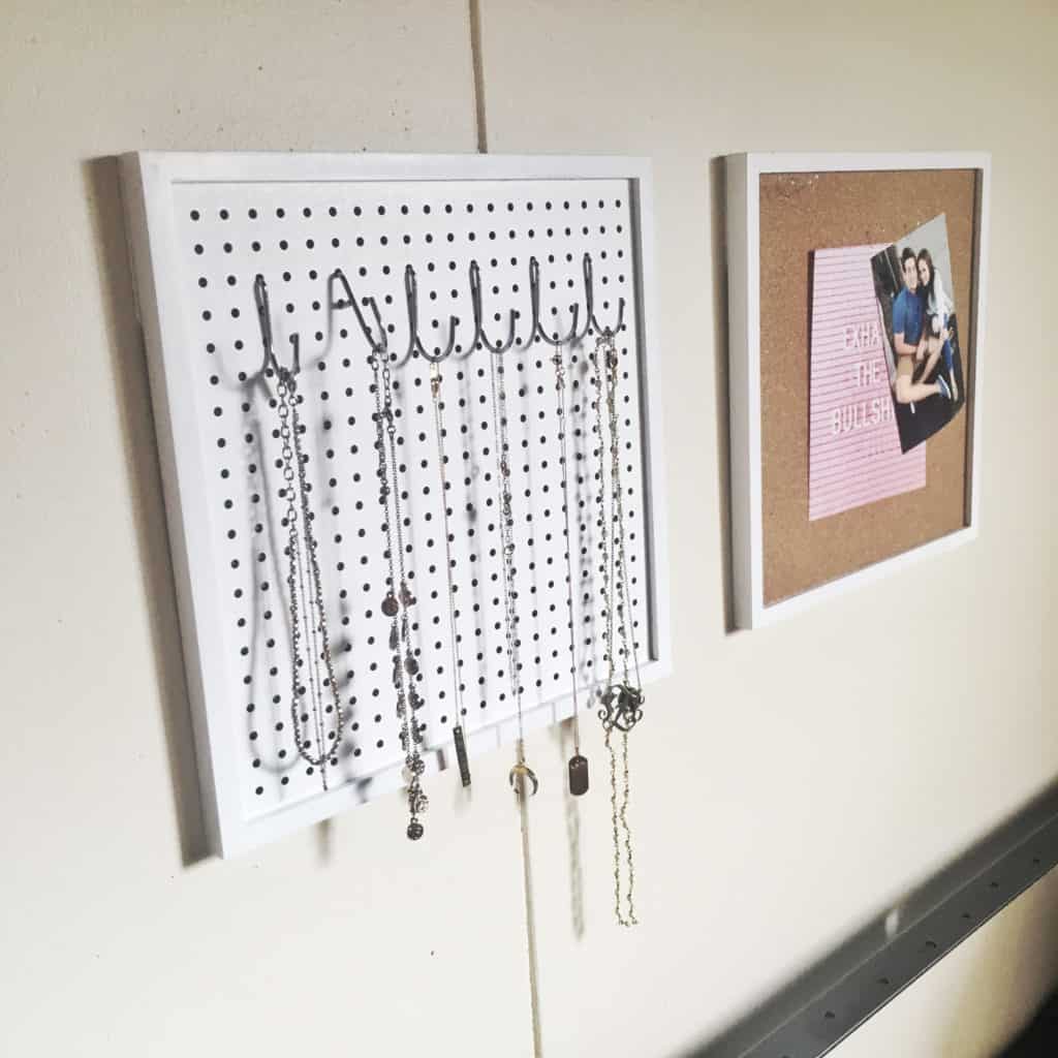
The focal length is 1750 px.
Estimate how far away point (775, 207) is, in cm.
134.2
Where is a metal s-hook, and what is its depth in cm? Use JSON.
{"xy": [268, 332], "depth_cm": 106.4}
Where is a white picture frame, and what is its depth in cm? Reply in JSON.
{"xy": [751, 371], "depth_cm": 134.0}
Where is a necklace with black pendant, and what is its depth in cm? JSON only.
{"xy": [621, 615], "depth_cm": 129.0}
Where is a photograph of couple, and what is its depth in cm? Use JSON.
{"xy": [920, 333], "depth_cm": 150.3}
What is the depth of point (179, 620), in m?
1.065
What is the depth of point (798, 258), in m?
1.369
